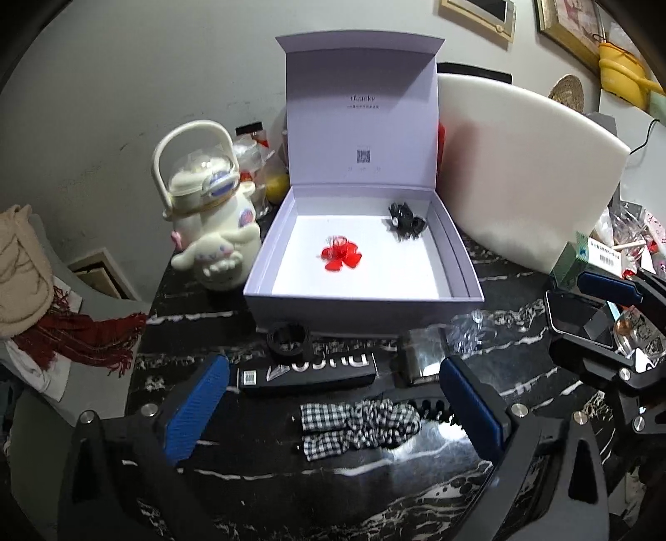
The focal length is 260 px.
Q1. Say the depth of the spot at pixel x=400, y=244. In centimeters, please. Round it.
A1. The depth is 35 cm.

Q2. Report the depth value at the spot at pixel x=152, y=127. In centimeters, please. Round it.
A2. Estimated at 41 cm.

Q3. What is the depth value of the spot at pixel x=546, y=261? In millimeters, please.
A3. 286 mm or so.

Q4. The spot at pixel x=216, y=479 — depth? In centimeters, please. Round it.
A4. The spot at pixel x=216, y=479 sits about 15 cm away.

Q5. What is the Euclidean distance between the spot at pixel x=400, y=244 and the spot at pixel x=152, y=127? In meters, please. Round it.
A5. About 0.61 m.

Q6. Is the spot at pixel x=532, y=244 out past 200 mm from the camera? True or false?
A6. true

